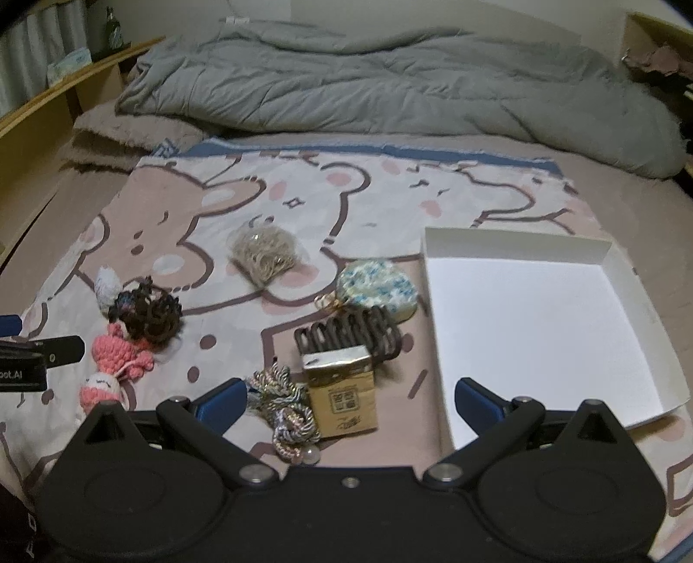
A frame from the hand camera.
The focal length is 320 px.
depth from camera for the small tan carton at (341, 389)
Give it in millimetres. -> It's 250mm away.
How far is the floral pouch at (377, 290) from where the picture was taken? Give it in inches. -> Roughly 13.6in from the viewpoint.
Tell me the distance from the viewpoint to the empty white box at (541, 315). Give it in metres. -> That's 0.348m.
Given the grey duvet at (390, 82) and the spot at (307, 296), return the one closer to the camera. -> The spot at (307, 296), I think.
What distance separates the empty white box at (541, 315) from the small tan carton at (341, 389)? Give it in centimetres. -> It's about 26.3cm.
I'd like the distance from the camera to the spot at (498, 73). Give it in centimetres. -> It's roughly 70.4cm from the lens.
